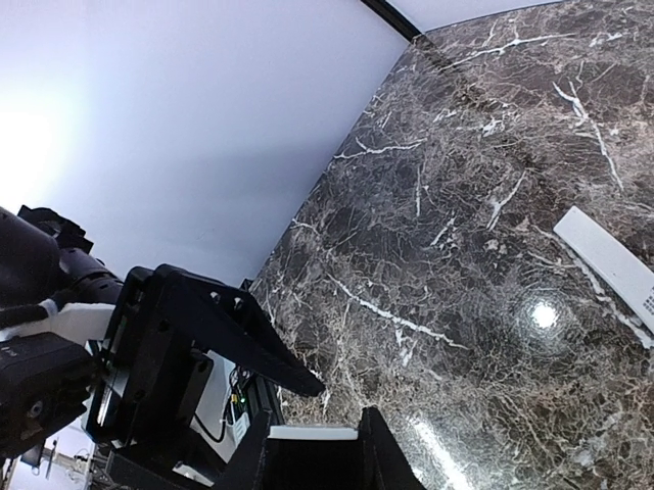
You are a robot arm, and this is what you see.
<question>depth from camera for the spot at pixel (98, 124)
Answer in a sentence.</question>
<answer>From the viewpoint of this photo, the spot at pixel (98, 124) is 61.0 cm away.</answer>
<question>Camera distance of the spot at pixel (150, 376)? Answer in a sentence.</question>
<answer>The distance between the lens and the spot at pixel (150, 376) is 15.1 cm.</answer>
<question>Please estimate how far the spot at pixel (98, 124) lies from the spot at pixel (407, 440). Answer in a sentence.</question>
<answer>Between the spot at pixel (98, 124) and the spot at pixel (407, 440), the distance is 76.9 cm.</answer>
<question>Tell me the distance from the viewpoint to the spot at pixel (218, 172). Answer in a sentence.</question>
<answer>The range from the camera to the spot at pixel (218, 172) is 72.1 cm.</answer>
